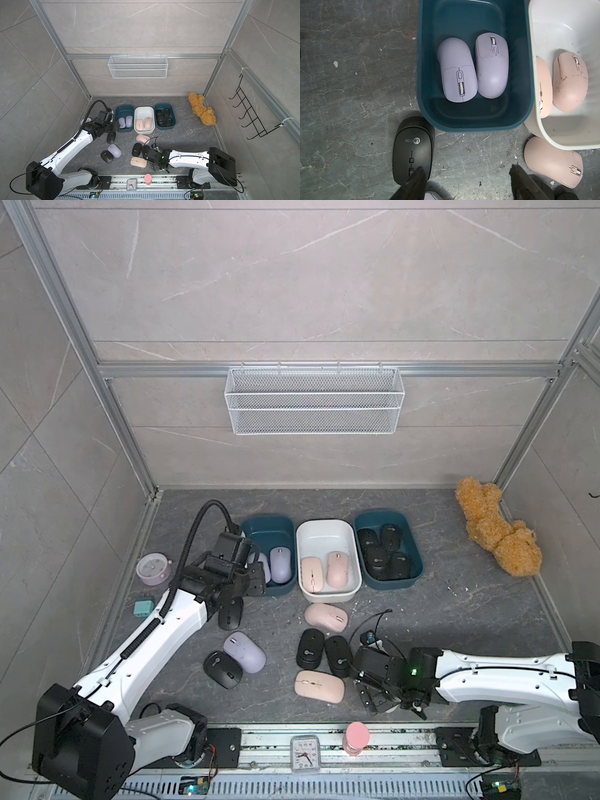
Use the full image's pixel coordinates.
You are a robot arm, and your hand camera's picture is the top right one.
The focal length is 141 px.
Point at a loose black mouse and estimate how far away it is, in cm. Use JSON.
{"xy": [411, 150], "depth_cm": 20.6}
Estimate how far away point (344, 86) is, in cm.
22.9
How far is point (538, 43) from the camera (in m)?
0.289
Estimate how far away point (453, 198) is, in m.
0.233
